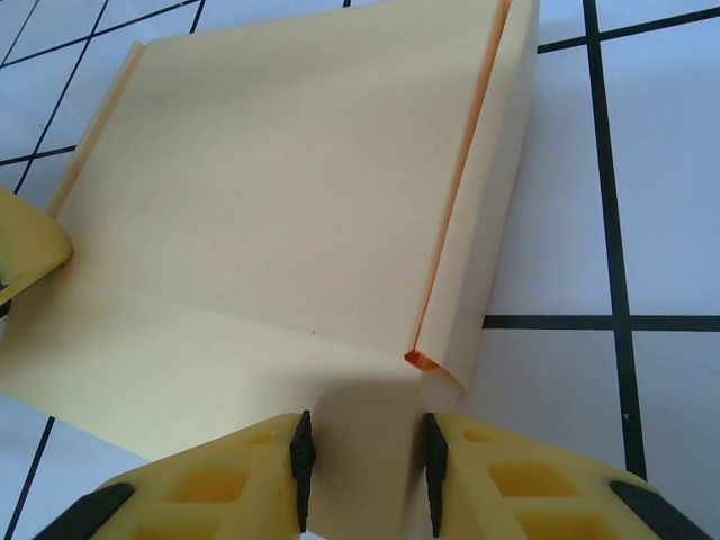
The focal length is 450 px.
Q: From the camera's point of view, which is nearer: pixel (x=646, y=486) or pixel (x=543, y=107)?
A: Pixel (x=646, y=486)
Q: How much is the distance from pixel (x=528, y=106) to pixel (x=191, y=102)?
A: ~4 inches
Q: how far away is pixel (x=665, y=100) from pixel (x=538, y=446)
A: ~5 inches
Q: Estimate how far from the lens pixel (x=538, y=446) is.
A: ~3 inches
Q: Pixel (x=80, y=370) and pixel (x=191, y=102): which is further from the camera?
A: Pixel (x=191, y=102)
